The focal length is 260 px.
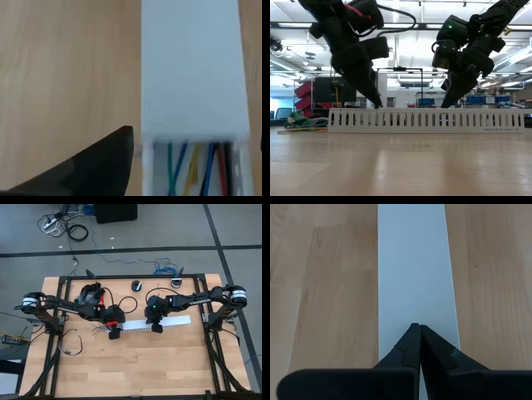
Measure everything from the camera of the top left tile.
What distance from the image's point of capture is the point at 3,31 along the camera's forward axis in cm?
20.3

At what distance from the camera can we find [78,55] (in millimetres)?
189

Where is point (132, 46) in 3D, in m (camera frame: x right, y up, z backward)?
(0.002, 0.036, -0.182)

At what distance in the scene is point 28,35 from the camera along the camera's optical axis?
0.199 metres

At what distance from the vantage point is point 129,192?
0.162 meters

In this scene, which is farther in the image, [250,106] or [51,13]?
[51,13]

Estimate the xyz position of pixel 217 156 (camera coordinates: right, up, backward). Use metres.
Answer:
(0.053, -0.036, -0.152)

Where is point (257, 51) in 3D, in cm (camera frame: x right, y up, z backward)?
(8.7, 3.3, -16.4)

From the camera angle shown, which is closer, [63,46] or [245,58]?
[245,58]

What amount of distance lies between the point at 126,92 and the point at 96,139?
0.036 meters

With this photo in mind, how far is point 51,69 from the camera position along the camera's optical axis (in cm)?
19.0

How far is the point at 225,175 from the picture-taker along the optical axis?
0.147m

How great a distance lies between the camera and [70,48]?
191 mm

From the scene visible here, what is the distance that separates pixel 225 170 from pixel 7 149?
0.460 ft

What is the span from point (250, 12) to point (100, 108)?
4.95 inches

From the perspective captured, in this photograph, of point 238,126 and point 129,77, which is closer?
point 238,126

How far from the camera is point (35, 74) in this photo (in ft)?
0.627

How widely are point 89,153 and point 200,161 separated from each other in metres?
0.092

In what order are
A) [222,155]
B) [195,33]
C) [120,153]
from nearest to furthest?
[120,153] → [195,33] → [222,155]

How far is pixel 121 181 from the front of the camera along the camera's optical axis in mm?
91

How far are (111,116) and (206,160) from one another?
0.221 feet

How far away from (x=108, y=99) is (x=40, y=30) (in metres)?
0.074

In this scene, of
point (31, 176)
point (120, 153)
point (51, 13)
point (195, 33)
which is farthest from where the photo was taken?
point (51, 13)
